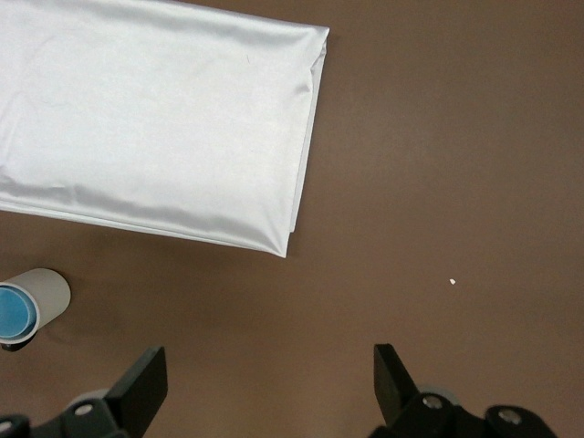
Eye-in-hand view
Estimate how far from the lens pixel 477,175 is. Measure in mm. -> 562
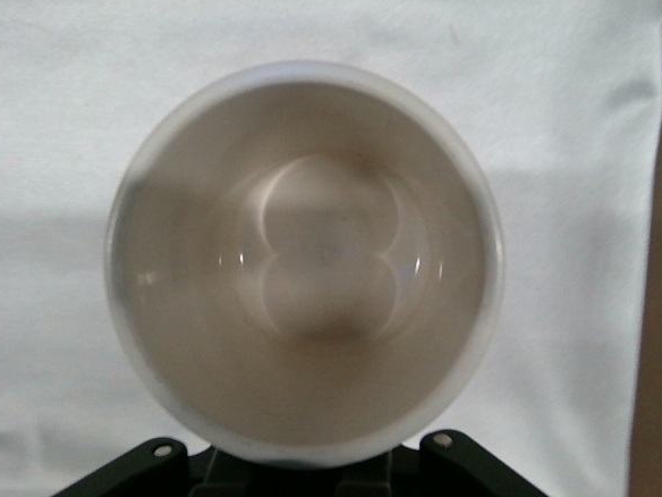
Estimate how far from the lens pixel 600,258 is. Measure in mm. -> 239
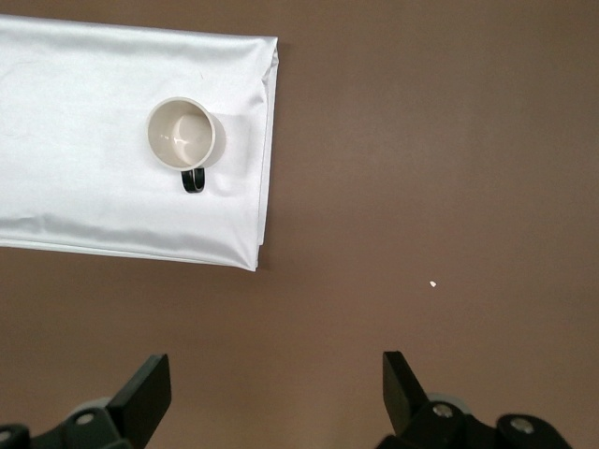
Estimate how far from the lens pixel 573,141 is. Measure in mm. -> 546
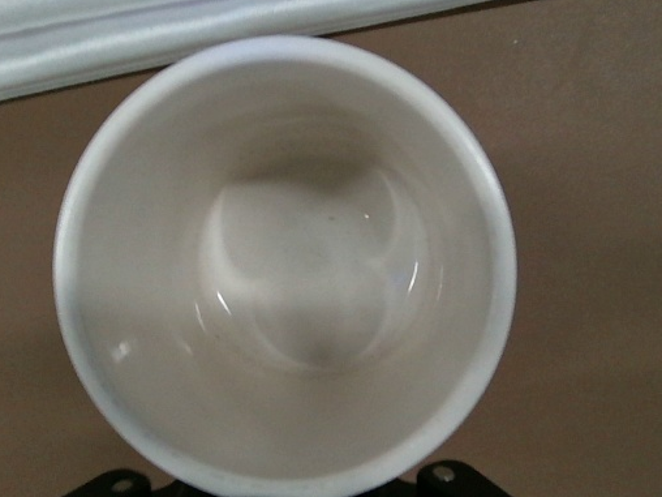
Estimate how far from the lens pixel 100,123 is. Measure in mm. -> 209
